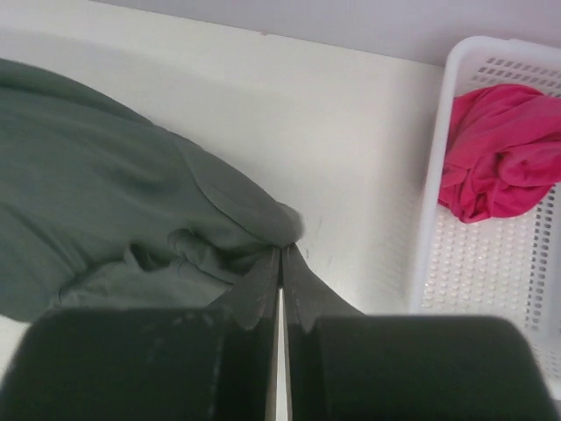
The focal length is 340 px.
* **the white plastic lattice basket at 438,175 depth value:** 0.35 m.
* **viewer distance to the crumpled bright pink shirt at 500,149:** 0.36 m.
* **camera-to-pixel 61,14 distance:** 0.47 m.
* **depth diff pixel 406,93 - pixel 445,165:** 0.10 m.
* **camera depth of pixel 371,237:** 0.44 m.
